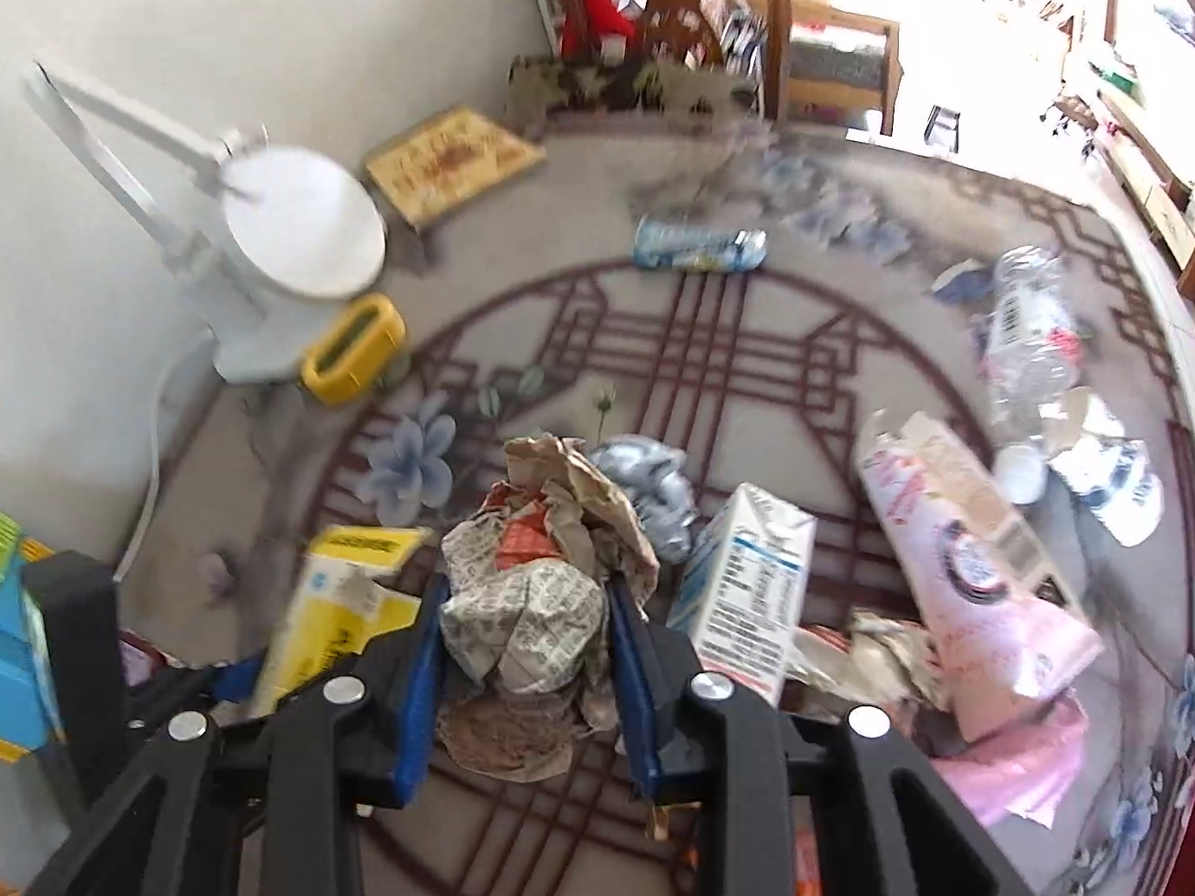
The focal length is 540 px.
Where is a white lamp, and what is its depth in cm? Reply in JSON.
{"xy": [299, 248], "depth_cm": 37.8}
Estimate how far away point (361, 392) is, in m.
0.378
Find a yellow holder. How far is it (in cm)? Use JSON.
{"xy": [351, 348], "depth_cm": 36.8}
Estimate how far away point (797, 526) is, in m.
0.193
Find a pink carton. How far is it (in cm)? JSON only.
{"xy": [965, 569], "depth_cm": 16.6}
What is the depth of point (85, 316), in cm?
33.6
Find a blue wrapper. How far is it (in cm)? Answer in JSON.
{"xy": [697, 244], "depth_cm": 33.5}
